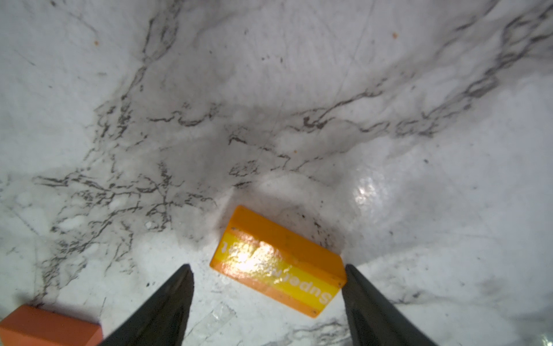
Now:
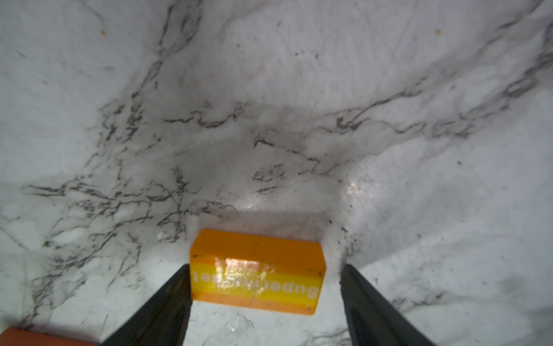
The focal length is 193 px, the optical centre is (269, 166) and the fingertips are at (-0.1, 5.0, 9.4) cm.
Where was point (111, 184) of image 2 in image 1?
[106, 177]
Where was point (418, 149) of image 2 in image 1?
[384, 147]
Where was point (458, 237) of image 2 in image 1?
[431, 236]
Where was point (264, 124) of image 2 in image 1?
[237, 123]
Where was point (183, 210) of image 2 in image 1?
[169, 201]
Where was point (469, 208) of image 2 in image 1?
[440, 206]
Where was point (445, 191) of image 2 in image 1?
[413, 188]
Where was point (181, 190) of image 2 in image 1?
[166, 183]
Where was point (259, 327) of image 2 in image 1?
[242, 316]
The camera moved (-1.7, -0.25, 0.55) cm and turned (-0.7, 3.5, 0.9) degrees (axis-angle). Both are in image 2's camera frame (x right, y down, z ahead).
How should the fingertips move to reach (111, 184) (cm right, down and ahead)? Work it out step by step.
Match in image 1: (106, 177)
Lens distortion: small
Corrected for the turn = (106, 177) rotated by (0.7, -3.5, -0.9) degrees = (85, 178)
Shift in x = 85 - 111 = -26 px
Pixels from centre = 85 - 269 = -184 px
Depth = (focal length × move right - pixels from centre × move ahead) / shift = (193 × (-1.7) - (-184) × 0.55) / (-26) = (-328.1 - (-101.2)) / (-26) = -226.9 / (-26) = 8.7 cm
Right of the camera = (x - centre x) × depth / focal length = (111 - 269) × 8.7 / 193 = -7.1 cm
Down from the camera = (y - centre y) × depth / focal length = (184 - 166) × 8.7 / 193 = 0.8 cm
Offset = (right, down, depth) - fingertips = (-7.1, 0.8, 8.7) - (-0.1, 5.0, 9.4) = (-7.0, -4.2, -0.7) cm
Between the fingers? no
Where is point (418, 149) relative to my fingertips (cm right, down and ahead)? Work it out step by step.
Match in image 1: (384, 147)
Lens distortion: small
Corrected for the turn = (384, 147) rotated by (0.7, -3.5, -0.9) degrees = (368, 144)
Shift in x = 368 - 418 = -50 px
Pixels from centre = 368 - 269 = 99 px
Depth = (focal length × move right - pixels from centre × move ahead) / shift = (193 × (-1.7) - 99 × 0.55) / (-50) = (-328.1 - 54.45) / (-50) = -382.55 / (-50) = 7.7 cm
Right of the camera = (x - centre x) × depth / focal length = (418 - 269) × 7.7 / 193 = 5.9 cm
Down from the camera = (y - centre y) × depth / focal length = (149 - 166) × 7.7 / 193 = -0.7 cm
Offset = (right, down, depth) - fingertips = (5.9, -0.7, 7.7) - (-0.1, 5.0, 9.4) = (6.0, -5.7, -1.7) cm
Between the fingers? no
